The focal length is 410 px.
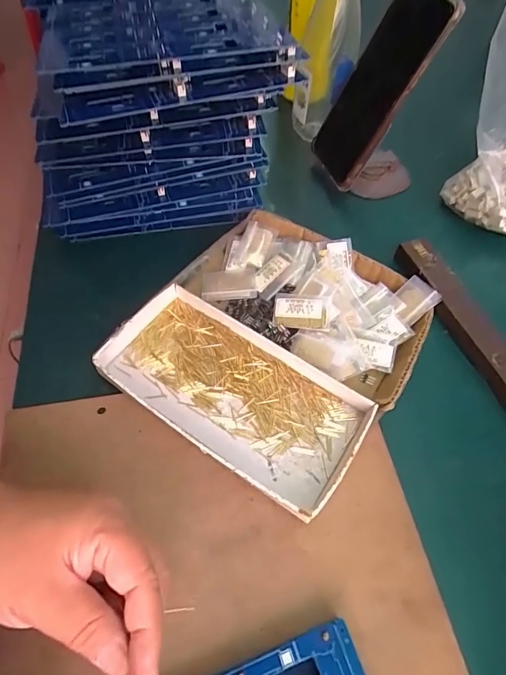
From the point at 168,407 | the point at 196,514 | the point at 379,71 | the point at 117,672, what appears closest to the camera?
the point at 117,672

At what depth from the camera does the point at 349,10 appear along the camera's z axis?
38.5 centimetres

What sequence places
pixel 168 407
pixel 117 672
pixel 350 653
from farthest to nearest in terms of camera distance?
1. pixel 168 407
2. pixel 350 653
3. pixel 117 672

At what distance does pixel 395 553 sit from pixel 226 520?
0.357 feet

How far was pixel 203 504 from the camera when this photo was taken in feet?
0.915

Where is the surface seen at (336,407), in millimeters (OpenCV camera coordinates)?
(62, 52, 311)

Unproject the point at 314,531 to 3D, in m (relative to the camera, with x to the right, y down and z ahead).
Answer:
(0.040, 0.124, 0.269)

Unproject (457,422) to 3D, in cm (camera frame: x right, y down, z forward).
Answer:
(15.7, 6.5, 32.0)

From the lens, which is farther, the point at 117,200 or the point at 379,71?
the point at 379,71

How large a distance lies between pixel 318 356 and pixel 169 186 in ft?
0.694

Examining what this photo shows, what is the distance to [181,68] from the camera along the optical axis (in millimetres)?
312

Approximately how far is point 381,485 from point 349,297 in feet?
0.491

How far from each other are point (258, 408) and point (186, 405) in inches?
2.10

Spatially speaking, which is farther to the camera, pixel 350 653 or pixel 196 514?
pixel 196 514

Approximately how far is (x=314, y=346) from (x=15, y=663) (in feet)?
0.868

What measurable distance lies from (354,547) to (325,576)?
0.026 meters

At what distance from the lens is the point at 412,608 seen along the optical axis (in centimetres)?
25.0

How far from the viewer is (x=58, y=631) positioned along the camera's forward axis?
18.9 centimetres

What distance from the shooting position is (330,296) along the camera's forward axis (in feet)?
1.131

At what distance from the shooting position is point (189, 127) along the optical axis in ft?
1.147

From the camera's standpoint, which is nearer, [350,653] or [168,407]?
[350,653]

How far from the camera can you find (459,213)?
0.430 metres

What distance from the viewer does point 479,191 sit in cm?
40.7
